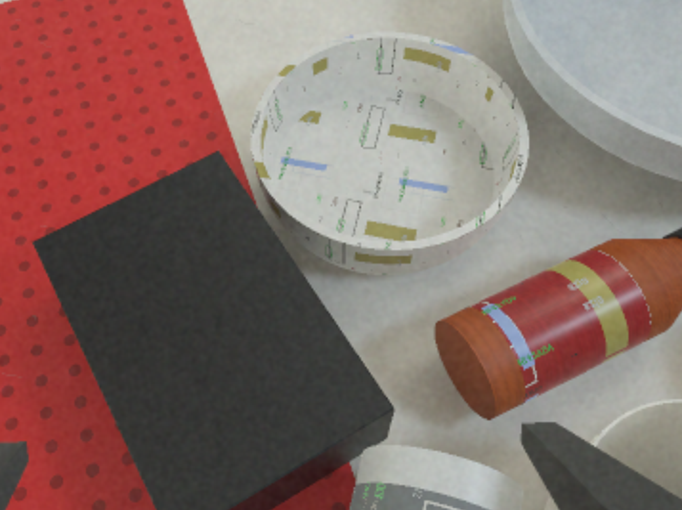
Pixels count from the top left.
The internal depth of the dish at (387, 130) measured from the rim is 37 millimeters.
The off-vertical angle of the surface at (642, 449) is 7°.
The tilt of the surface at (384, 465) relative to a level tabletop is 46°.
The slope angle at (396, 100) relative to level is 1°.
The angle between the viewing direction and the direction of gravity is 29°.
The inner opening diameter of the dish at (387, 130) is 136 millimeters.
